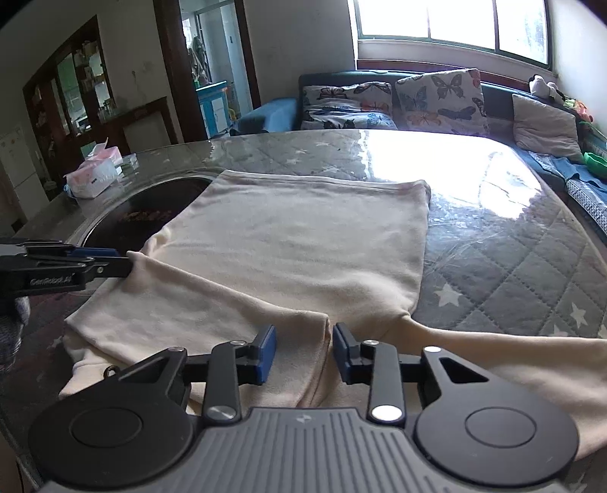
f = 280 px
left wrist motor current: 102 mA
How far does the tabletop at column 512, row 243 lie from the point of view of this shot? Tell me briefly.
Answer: It's about 224 millimetres away.
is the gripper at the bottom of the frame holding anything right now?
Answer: no firm grip visible, open jaws at the beige garment
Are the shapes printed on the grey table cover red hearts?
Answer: No, the shapes on the grey cover are pale stars.
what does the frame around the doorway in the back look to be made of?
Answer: dark brown wood
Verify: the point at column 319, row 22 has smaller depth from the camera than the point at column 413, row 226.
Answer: no
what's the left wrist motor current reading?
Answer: 102 mA
